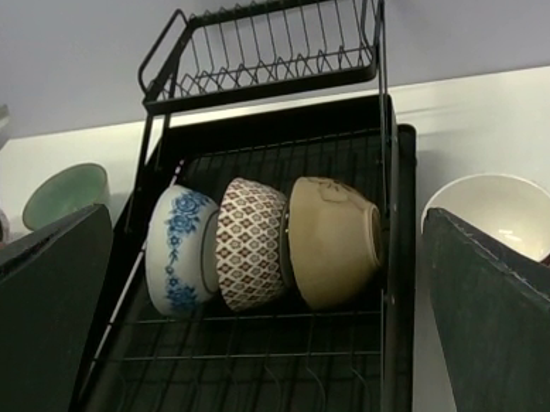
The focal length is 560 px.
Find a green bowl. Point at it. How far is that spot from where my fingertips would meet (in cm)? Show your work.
Where the fingertips would meet: at (263, 219), depth ≈ 14.9 cm
Green bowl: at (78, 187), depth ≈ 76.0 cm
Ahead = object depth - fingertip depth = 76.0 - 14.9 = 61.1 cm
Right of the fingertips ≈ -27.5 cm
Down from the fingertips ≈ 3.3 cm
Distance = sqrt(ahead^2 + right^2 + down^2) = sqrt(61.1^2 + (-27.5)^2 + 3.3^2) = 67.1 cm
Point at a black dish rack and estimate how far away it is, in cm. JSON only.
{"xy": [276, 397], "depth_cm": 45.6}
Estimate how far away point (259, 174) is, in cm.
66.2
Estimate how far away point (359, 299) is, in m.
0.48
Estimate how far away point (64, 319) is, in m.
0.12
